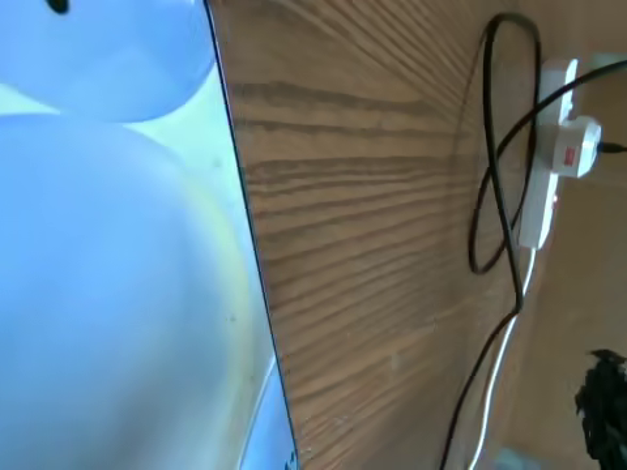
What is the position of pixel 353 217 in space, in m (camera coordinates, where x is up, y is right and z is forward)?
(0.007, 0.016, 0.162)

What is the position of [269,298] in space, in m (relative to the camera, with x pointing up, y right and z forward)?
(-0.019, -0.013, 0.132)

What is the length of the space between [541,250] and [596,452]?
0.730m

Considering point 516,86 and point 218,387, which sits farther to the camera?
point 516,86

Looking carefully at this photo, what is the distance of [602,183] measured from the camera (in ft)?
2.551

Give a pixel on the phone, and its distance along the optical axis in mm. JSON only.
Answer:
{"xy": [80, 263], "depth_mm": 84}

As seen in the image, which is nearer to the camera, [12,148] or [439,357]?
[12,148]

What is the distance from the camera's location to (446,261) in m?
0.268

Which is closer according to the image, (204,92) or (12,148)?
(12,148)

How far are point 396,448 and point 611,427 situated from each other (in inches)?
8.54

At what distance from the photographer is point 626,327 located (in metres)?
0.770

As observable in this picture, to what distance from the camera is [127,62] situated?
0.083 meters

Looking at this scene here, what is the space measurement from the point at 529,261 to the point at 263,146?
0.511 metres

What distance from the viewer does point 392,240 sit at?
196 millimetres

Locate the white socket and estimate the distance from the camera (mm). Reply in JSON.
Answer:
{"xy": [561, 145], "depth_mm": 389}

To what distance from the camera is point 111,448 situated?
0.287 ft

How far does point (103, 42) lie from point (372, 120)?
100 mm

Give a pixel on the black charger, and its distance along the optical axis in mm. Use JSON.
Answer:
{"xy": [480, 196], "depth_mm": 298}

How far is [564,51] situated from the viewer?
0.467 metres

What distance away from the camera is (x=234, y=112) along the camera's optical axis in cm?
10.6
